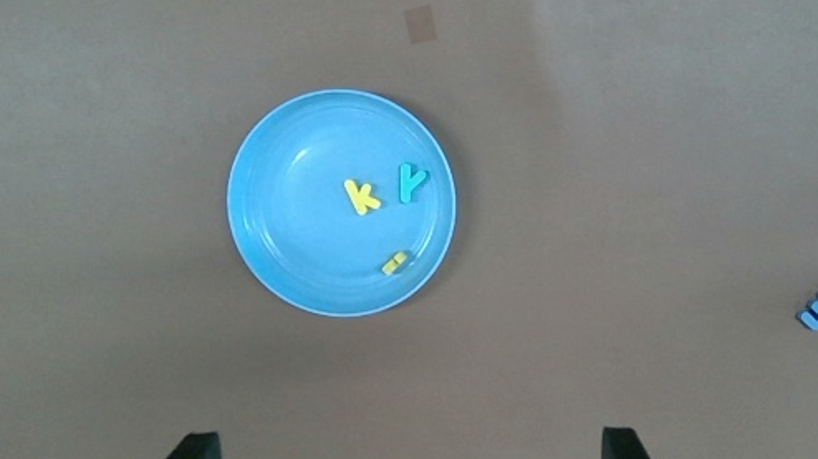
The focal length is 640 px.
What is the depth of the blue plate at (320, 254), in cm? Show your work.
True size ≈ 19.6 cm
Edges: (227, 202), (454, 202)
Size in the image = 454 - 227 = 227 px
Distance = focal length * true size / size in the image = 640 * 19.6 / 227 = 55.3 cm
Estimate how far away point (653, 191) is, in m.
0.568
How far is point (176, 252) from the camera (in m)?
0.584
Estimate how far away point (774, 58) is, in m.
0.552
